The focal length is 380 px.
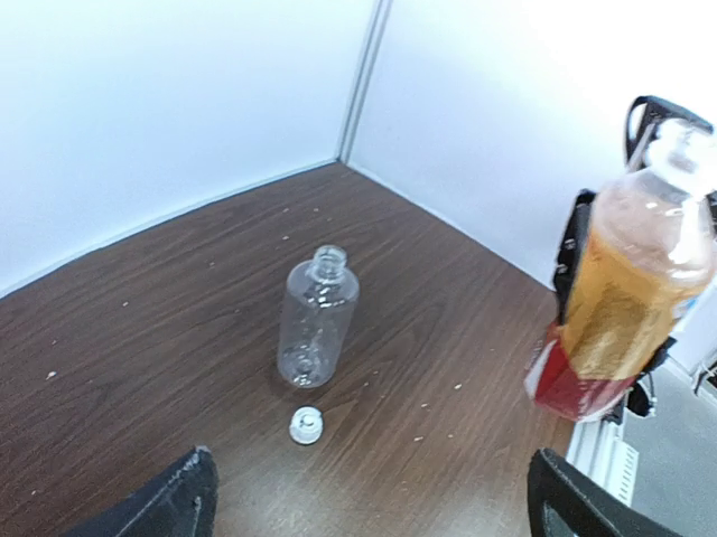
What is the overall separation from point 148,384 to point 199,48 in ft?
1.575

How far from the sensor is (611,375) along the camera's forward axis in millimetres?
158

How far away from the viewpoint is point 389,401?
43.1cm

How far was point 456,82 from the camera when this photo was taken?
703 millimetres

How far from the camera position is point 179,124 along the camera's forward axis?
1.690ft

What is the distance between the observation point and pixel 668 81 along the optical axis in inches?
17.88

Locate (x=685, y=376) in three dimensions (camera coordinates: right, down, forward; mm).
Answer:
(684, 209, 598)

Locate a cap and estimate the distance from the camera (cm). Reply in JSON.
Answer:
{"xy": [306, 426], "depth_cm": 35.6}

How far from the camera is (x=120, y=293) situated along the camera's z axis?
43.3 centimetres

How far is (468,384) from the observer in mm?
479

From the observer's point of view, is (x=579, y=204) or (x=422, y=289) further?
(x=422, y=289)

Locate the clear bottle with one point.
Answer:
[318, 331]

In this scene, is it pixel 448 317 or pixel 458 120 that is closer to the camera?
pixel 448 317

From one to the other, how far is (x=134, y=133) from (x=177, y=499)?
0.560m

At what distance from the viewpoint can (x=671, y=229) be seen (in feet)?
0.350

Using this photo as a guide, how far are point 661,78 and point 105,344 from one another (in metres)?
0.943

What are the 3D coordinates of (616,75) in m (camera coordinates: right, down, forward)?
(0.448, -0.370, 0.510)

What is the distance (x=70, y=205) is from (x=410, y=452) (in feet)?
1.861

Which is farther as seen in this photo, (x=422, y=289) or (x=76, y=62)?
(x=422, y=289)
